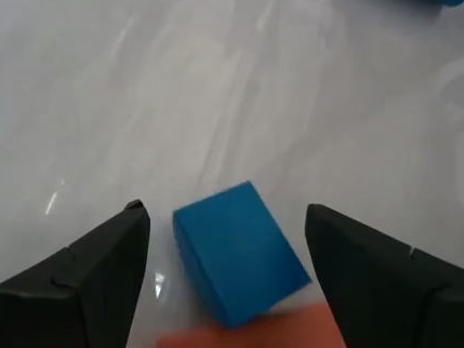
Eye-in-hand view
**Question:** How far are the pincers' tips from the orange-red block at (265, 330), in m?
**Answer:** The orange-red block at (265, 330) is 0.041 m away.

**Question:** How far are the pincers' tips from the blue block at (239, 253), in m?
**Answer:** The blue block at (239, 253) is 0.011 m away.

